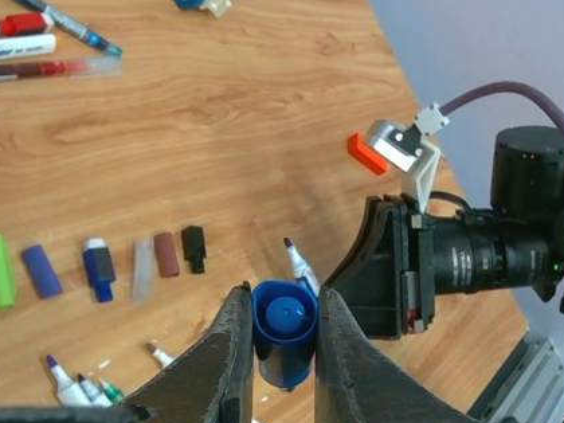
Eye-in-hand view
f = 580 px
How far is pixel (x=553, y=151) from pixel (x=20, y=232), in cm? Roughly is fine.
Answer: Just about 34cm.
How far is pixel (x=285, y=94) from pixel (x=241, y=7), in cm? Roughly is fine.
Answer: Just about 10cm.
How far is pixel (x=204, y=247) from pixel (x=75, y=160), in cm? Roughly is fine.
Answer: Just about 11cm.
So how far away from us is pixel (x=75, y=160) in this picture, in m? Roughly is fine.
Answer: The camera is 0.39m from pixel (x=75, y=160).
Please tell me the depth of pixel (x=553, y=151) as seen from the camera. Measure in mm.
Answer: Estimated at 390mm.
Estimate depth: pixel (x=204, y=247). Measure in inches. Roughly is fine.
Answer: 16in, roughly.
